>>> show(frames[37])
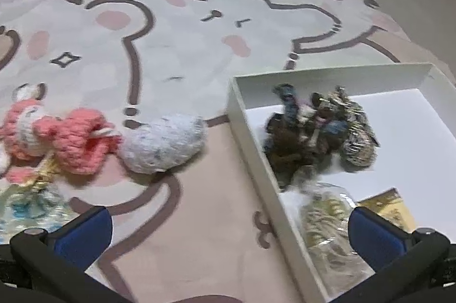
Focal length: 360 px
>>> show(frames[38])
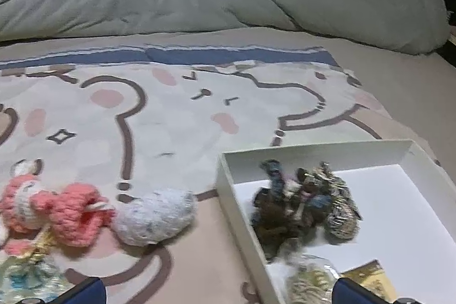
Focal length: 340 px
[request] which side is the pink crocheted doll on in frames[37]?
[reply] left
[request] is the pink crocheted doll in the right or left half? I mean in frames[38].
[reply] left
